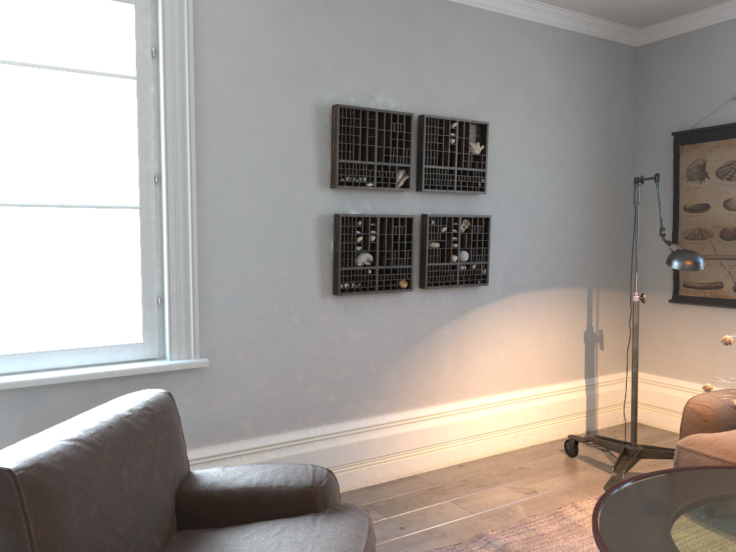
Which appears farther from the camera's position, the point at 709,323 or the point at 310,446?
the point at 709,323

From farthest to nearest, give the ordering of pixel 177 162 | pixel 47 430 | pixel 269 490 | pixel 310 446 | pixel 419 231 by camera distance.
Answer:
pixel 419 231, pixel 310 446, pixel 177 162, pixel 269 490, pixel 47 430

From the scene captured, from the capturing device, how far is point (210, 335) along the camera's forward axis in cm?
295

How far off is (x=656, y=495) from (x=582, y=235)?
2474mm

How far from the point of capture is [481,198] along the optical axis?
3.78 m

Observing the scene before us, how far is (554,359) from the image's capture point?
4170 mm

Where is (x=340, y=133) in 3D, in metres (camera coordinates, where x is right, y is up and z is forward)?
(-0.14, 0.70, 3.20)

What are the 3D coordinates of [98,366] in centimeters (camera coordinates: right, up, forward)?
(-115, -40, 271)

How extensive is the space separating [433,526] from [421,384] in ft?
2.85

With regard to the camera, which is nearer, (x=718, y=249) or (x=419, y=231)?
(x=419, y=231)

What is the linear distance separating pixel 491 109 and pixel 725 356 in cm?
215

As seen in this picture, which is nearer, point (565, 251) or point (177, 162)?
point (177, 162)

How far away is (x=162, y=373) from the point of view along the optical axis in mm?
2838

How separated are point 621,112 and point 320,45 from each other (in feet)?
7.71

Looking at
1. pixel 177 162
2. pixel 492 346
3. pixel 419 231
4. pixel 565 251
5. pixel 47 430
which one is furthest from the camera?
pixel 565 251

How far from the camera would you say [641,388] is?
449 cm

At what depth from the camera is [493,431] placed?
3848 millimetres

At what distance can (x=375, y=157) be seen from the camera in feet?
10.8

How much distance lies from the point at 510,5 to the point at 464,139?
0.90m

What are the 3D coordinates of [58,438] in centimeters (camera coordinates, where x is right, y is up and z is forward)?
(-81, -44, 167)

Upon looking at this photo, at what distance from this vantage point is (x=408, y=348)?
3.55 meters

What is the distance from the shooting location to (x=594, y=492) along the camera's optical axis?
3.28m

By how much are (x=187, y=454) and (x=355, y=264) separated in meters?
1.21
